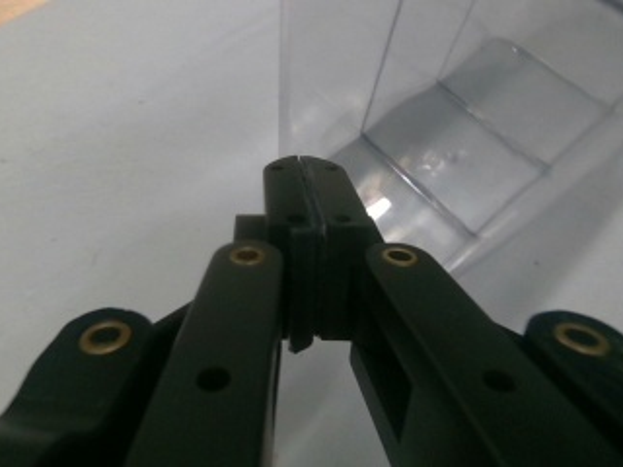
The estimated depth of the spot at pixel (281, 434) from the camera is 0.114m.
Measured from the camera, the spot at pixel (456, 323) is 0.066m away.
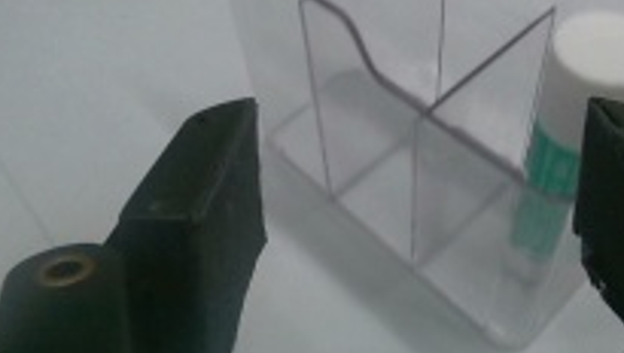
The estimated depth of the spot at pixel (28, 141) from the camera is 0.285m.
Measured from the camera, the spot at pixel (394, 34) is 0.217m away.
